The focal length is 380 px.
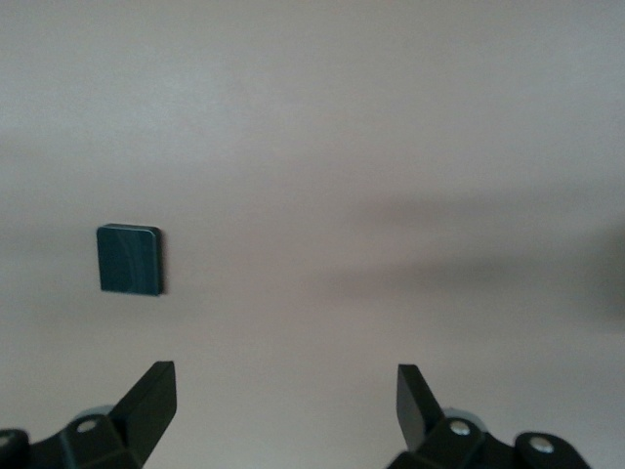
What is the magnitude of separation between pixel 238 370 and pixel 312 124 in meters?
0.314

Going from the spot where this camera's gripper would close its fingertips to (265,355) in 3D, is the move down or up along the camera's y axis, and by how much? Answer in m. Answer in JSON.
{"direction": "down", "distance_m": 0.089}

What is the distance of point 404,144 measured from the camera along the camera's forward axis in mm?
407

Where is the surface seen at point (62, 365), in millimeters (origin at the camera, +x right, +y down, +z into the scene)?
(-333, 171, 493)

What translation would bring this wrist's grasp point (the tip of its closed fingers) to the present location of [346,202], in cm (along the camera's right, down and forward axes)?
(4.6, -9.7, 26.1)

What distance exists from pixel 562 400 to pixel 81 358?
23.92 inches

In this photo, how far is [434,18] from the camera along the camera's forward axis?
38.0 centimetres

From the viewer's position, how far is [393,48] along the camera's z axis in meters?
0.388

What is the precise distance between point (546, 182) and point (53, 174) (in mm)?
560

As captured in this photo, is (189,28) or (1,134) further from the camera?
(1,134)

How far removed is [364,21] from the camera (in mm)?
384

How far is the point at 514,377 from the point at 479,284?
127 mm

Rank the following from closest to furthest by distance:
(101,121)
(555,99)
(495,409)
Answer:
(555,99), (101,121), (495,409)

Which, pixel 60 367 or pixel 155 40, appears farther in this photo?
pixel 60 367

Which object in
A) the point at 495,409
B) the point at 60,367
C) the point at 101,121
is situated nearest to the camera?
the point at 101,121

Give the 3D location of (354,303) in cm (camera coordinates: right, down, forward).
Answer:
(4.7, 8.0, 44.8)

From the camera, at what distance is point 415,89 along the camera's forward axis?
0.395 m

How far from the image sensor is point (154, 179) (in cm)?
43.4

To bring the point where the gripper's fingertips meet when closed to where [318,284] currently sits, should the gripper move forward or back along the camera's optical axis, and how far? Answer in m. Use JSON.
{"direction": "forward", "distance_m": 0.283}

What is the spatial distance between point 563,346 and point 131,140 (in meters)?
0.556

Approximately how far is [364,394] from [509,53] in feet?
1.369

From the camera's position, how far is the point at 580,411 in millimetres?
456

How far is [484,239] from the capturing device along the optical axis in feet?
1.387

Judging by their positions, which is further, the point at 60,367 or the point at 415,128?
the point at 60,367

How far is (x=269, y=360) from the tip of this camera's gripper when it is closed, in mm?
325

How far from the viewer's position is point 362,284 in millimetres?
443

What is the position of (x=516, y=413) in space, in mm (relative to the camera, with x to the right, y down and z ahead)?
(248, 219, 462)
